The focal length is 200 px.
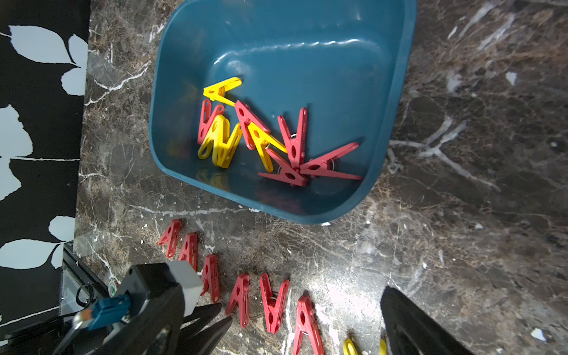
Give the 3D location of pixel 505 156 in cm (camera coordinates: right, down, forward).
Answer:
(15.4, -1.6, 13.6)

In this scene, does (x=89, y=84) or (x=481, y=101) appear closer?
(x=481, y=101)

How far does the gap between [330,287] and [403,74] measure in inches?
6.85

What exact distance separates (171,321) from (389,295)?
95 mm

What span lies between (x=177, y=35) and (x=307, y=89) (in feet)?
0.509

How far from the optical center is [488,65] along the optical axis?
0.460 ft

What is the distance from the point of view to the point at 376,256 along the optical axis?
6.87 inches

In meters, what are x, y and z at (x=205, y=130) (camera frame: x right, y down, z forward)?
(-0.097, -0.062, 0.257)

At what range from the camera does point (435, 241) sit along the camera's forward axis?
0.507 feet

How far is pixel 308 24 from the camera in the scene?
18.2 centimetres

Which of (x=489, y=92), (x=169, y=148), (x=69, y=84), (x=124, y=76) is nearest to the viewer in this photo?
(x=489, y=92)

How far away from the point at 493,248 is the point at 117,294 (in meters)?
0.266

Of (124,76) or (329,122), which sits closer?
(329,122)

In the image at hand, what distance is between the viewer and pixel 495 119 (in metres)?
0.139

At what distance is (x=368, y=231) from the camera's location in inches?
7.01

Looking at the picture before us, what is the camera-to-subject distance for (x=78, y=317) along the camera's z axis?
0.399ft

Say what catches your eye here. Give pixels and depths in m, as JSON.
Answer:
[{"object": "clothespins", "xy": [295, 138], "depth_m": 0.208}]

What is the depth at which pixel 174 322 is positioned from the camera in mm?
86
